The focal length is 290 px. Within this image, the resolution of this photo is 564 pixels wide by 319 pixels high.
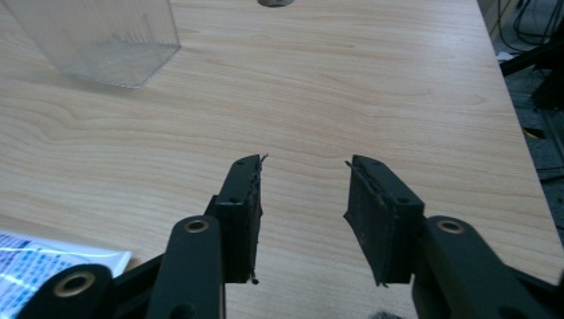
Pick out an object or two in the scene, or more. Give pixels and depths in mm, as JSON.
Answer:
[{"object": "container", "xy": [100, 36], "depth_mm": 234}]

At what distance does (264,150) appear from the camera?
8.37 inches

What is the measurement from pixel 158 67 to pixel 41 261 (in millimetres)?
191

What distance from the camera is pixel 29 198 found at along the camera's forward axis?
19.3 cm

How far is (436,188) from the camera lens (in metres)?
0.19

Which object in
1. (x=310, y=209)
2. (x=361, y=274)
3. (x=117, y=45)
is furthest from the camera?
(x=117, y=45)

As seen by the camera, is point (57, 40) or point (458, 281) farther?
point (57, 40)

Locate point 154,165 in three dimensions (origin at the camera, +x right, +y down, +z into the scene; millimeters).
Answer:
(-91, 5, 207)

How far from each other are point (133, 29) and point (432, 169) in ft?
0.85

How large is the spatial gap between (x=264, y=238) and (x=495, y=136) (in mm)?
185

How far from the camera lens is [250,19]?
34.7 cm

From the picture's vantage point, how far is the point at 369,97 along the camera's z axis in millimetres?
246

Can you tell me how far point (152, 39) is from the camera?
263 mm

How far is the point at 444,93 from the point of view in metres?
0.25

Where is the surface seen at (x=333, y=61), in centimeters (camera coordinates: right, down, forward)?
(5.1, -9.5, 28.3)

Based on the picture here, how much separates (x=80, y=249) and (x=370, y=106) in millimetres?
225

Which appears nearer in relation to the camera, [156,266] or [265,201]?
[156,266]

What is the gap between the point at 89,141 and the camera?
226 mm
